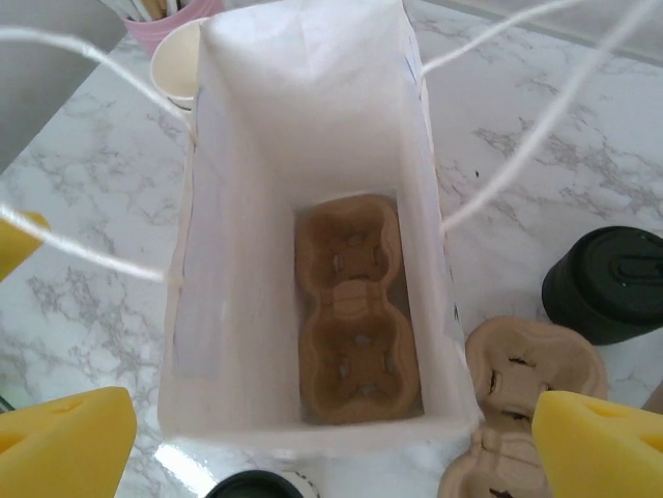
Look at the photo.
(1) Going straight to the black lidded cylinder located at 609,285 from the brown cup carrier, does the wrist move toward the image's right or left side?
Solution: right
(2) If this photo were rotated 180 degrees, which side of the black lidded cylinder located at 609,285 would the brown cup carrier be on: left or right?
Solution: right
